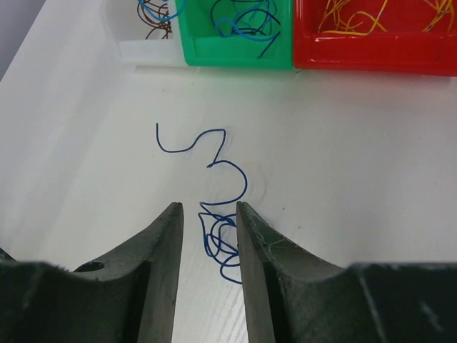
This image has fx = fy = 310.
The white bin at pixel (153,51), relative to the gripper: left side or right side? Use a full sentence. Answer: The lateral correction needed for the white bin at pixel (153,51) is to the left.
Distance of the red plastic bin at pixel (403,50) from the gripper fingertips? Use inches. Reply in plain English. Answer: Straight-line range from the fingertips to the red plastic bin at pixel (403,50): 7.4 in.
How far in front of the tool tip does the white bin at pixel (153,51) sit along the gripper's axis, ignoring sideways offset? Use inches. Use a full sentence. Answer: In the pointing direction, the distance still to close between the jaws and the white bin at pixel (153,51) is 9.9 in.
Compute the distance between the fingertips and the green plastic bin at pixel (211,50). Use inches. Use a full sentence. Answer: Distance from the claw tips to the green plastic bin at pixel (211,50) is estimated at 8.3 in.
